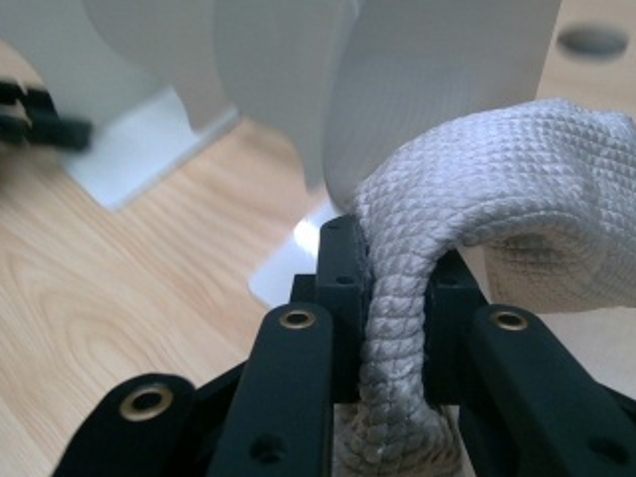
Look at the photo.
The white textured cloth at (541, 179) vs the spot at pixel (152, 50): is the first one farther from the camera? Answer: no
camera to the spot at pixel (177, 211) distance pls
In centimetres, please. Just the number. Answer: 28.5
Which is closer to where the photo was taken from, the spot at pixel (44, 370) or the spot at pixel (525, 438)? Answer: spot at pixel (525, 438)
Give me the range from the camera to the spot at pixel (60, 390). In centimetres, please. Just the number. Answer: 22.4
